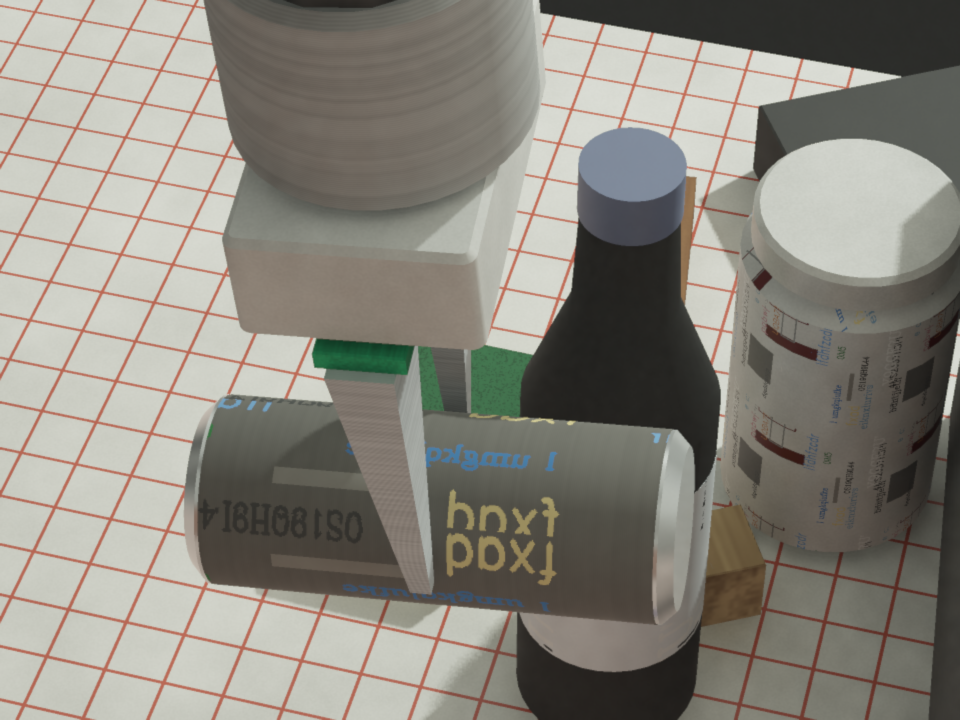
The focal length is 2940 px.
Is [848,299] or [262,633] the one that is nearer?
[848,299]

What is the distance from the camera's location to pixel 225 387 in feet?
3.495

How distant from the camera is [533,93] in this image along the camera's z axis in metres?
0.678

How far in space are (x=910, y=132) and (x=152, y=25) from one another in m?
0.316

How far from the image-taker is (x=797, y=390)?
952 mm

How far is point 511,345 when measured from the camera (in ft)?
3.542

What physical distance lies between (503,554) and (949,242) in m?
0.222

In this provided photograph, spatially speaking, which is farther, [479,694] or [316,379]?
[316,379]

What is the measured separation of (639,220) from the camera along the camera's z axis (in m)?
0.804

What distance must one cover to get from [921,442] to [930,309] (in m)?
0.066

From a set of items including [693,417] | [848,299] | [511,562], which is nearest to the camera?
[511,562]

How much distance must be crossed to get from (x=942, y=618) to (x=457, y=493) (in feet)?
0.776

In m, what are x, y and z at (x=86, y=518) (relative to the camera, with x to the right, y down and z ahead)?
(-0.137, 0.055, 1.023)

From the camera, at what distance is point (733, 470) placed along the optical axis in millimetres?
1009

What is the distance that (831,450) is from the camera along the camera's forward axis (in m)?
0.967

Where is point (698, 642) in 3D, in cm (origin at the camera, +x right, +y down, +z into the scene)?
(7.1, 9.2, 95.3)

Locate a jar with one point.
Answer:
[842,344]

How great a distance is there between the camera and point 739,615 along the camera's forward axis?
99.0 cm
